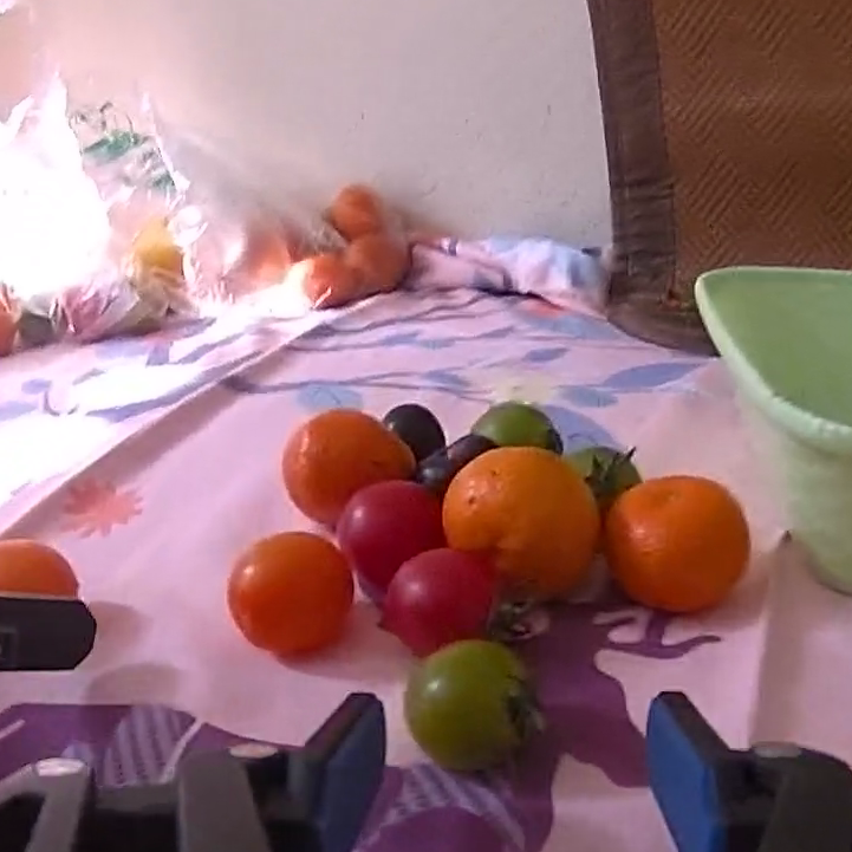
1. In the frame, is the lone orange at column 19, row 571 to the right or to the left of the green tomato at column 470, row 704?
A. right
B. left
B
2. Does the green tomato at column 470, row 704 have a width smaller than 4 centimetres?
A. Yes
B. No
A
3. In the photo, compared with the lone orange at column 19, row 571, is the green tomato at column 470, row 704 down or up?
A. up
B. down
B
